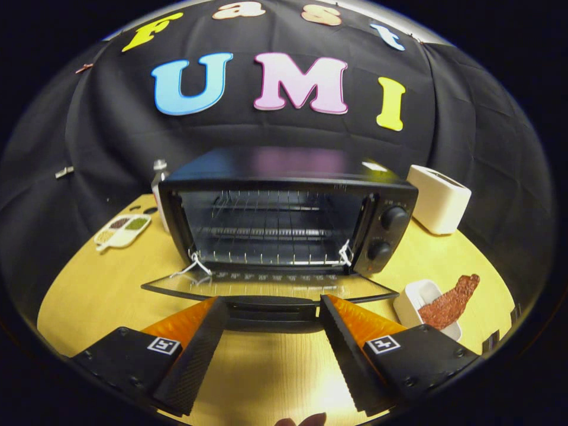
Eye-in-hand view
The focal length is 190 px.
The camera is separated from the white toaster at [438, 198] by 0.385 m.
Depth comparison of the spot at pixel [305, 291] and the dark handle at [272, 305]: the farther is the spot at pixel [305, 291].
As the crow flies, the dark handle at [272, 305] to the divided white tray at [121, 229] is 0.479 m.
